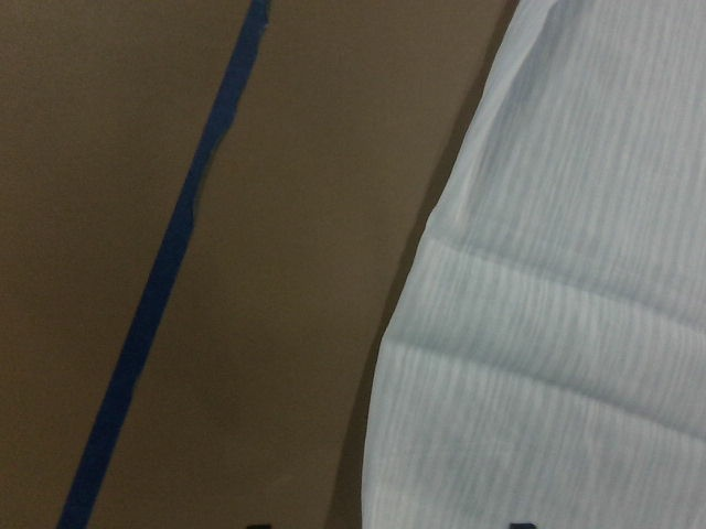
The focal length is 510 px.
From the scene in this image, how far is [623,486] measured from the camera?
194 millimetres

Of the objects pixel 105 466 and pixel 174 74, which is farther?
pixel 174 74

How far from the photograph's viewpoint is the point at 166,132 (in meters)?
0.203

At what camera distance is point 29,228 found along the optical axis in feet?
0.636

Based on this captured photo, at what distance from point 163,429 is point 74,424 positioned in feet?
0.105

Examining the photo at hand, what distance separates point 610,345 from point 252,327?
0.456 feet

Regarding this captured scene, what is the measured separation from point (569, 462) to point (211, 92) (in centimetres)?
20.1

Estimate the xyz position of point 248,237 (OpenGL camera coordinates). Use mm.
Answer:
(-41, 12, -200)

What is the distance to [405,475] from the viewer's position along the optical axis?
188mm

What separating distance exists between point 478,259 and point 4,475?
19.1cm

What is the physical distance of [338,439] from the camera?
0.628 ft

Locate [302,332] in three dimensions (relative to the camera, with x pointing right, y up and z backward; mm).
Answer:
(-19, -25, -196)

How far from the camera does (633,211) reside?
0.211 metres

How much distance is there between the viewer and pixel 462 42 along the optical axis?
0.218 meters

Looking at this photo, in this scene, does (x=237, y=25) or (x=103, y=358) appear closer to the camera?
(x=103, y=358)

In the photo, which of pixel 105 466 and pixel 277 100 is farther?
pixel 277 100

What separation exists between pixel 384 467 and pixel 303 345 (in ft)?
0.176

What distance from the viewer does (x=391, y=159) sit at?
0.208 meters

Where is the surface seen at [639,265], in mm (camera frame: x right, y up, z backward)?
(115, 1, -207)

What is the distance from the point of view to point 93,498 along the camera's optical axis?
18.3 cm

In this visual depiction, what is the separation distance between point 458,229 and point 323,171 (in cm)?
5.8
